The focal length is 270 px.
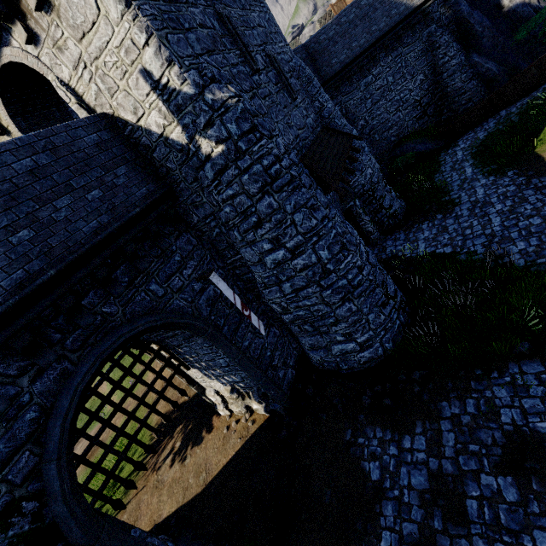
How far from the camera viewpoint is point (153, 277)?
784cm

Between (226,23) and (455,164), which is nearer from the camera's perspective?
(226,23)

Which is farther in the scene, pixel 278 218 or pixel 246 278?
pixel 246 278

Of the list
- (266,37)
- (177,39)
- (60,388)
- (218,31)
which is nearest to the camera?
(60,388)

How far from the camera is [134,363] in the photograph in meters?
9.51

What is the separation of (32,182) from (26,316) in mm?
2878

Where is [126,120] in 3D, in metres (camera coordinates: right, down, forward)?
(-4.11, -4.27, 7.66)

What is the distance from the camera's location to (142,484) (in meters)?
12.6

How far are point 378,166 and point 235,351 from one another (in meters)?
13.1

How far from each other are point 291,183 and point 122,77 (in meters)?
5.04

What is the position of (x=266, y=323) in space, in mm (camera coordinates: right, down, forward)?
(-257, 2038, 10961)

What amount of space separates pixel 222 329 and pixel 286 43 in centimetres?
1336

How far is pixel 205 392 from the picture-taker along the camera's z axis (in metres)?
12.2

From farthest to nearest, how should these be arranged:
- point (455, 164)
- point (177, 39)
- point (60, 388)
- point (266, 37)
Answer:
point (455, 164)
point (266, 37)
point (177, 39)
point (60, 388)

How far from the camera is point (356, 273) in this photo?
28.0ft

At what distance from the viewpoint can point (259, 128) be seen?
728 cm

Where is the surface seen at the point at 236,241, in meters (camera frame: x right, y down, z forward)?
(-1.18, -1.04, 8.91)

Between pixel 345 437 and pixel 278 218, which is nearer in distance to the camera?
pixel 278 218

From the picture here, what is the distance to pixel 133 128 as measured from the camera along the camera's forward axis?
7.75 metres

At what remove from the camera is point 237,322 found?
9789 millimetres

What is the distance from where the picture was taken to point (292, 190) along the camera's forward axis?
775cm

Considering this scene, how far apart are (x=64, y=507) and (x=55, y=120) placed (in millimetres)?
11844

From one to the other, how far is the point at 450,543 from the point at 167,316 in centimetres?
798
